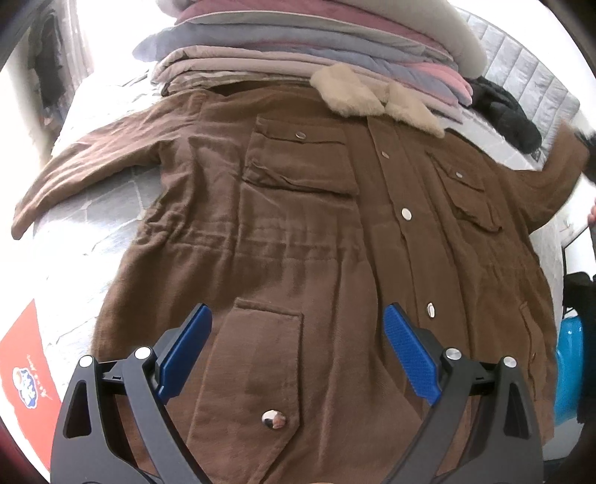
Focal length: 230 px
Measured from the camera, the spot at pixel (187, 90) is 29 cm away.
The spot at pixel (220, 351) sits 14 cm from the camera.
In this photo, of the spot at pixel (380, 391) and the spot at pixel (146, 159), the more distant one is the spot at pixel (146, 159).
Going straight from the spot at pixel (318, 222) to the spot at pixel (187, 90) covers 32 cm.
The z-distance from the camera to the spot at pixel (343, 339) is 14 cm.
